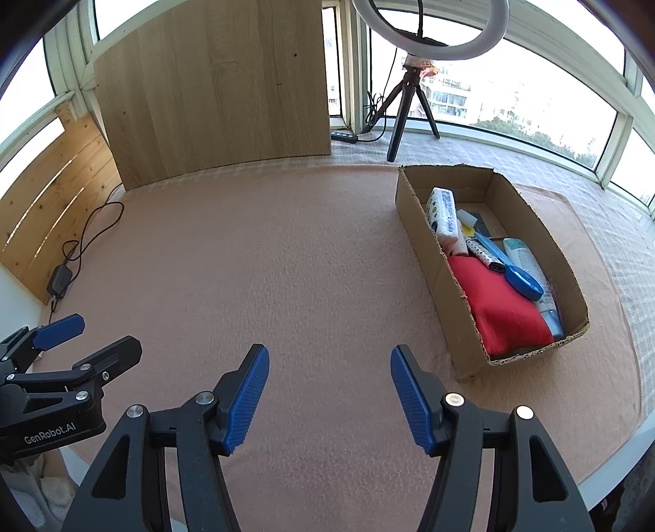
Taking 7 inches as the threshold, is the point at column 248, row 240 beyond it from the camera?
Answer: yes
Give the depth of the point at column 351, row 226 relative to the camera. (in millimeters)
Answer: 327 millimeters
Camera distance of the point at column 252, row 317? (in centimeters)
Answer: 26.3 centimeters
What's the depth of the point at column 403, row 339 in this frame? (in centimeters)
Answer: 23.8 centimeters
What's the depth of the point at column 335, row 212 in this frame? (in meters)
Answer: 0.344 meters
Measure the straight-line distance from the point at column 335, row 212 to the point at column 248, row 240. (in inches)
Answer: 5.0 inches
